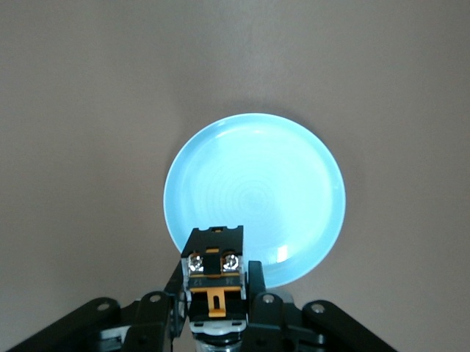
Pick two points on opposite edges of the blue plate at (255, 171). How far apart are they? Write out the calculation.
Actual size ≈ 18.4 cm
Opposite edges: (174, 161), (340, 228)
Size in the image = √((340 - 174)² + (228 - 161)²) = 179 px
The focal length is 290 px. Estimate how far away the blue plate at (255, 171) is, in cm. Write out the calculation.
Distance = focal length × actual size / size in the image = 290 × 18.4 / 179 = 29.8 cm
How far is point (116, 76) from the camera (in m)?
0.290
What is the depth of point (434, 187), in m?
0.302
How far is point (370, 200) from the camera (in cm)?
30.7
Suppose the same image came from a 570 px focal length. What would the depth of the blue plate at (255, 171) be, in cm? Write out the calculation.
Distance = focal length × actual size / size in the image = 570 × 18.4 / 179 = 58.6 cm
